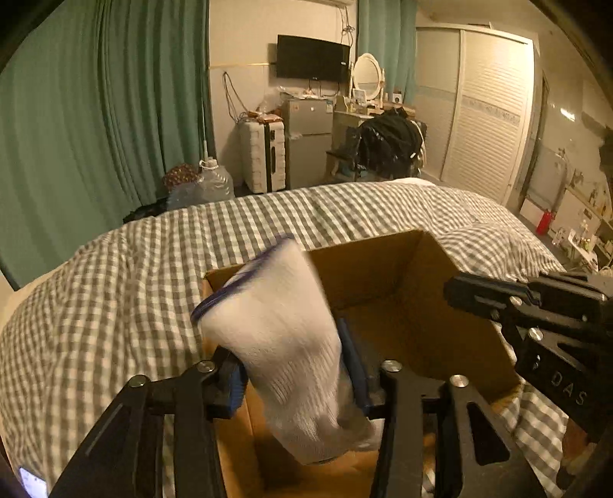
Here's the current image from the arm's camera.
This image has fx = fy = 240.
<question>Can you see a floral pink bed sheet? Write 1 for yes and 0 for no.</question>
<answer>0</answer>
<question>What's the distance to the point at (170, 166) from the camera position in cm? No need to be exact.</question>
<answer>Its depth is about 179 cm.</answer>
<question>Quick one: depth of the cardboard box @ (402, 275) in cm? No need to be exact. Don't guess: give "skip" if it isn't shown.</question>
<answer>About 26 cm from the camera.</answer>
